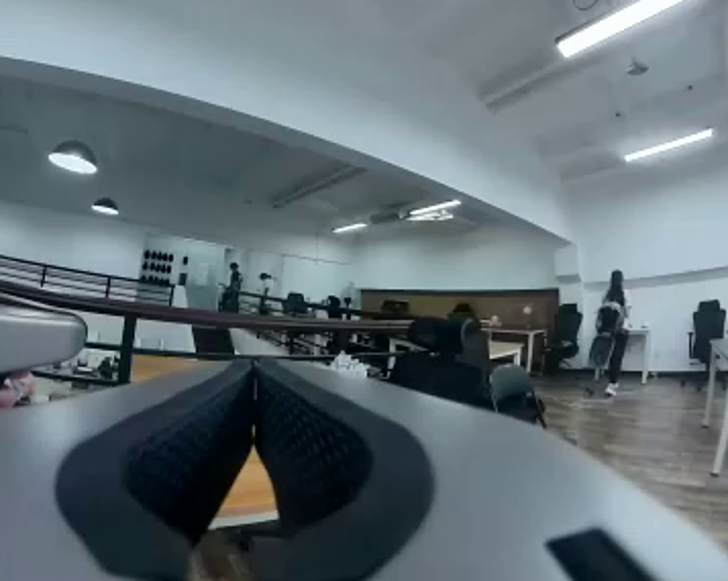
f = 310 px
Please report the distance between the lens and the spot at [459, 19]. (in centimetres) 225.7 centimetres
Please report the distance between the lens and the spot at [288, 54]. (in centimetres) 165.1 centimetres
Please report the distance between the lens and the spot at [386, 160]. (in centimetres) 219.3 centimetres
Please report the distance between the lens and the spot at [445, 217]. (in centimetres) 562.9 centimetres
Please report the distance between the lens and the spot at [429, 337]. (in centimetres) 154.0 centimetres
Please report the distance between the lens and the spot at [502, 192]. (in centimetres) 333.2 centimetres
